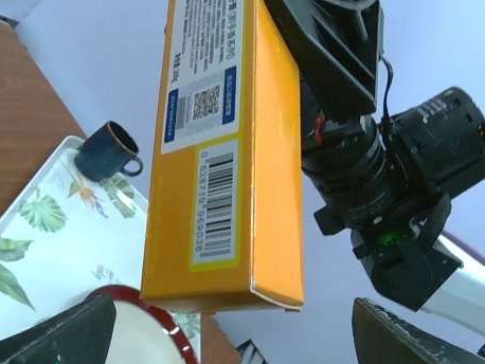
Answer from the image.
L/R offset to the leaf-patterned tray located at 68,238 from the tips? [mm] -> Something like 217 millimetres to the left.
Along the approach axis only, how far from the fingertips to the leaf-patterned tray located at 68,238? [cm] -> Roughly 26 centimetres ahead of the tips.
